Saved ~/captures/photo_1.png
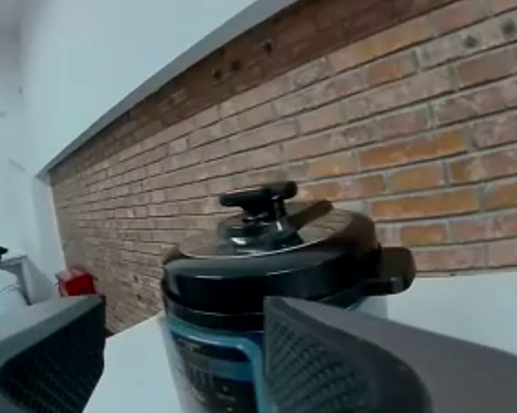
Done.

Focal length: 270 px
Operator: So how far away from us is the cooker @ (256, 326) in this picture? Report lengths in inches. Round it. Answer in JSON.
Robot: {"answer_in": 9}
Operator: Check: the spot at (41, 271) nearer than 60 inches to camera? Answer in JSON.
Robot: {"answer": false}
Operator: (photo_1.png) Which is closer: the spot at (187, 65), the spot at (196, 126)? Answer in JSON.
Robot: {"answer": "spot at (187, 65)"}
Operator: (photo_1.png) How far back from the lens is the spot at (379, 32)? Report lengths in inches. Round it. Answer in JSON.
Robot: {"answer_in": 21}
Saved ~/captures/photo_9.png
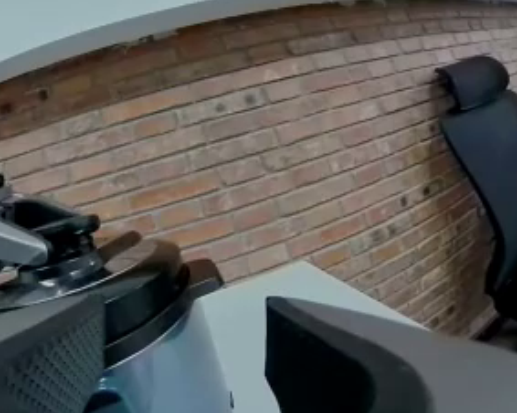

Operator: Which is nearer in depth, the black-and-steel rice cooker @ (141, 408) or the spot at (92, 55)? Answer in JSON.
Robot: {"answer": "black-and-steel rice cooker @ (141, 408)"}
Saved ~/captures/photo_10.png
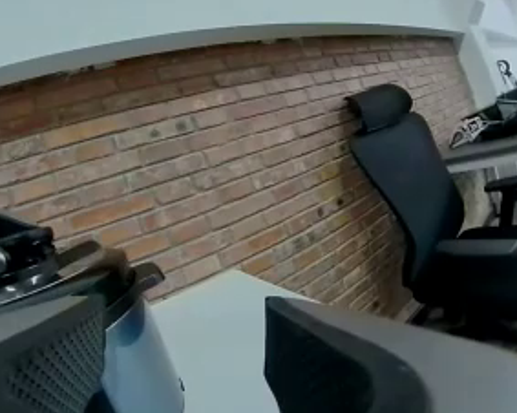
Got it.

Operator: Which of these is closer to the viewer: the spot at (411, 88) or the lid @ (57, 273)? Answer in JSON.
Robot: {"answer": "lid @ (57, 273)"}
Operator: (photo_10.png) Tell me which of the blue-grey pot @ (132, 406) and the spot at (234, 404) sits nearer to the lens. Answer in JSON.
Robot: {"answer": "blue-grey pot @ (132, 406)"}
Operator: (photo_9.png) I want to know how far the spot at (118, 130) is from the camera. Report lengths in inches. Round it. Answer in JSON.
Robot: {"answer_in": 24}
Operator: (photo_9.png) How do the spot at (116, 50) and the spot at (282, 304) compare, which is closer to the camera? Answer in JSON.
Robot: {"answer": "spot at (282, 304)"}
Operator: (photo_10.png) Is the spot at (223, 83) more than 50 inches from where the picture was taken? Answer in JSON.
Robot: {"answer": false}
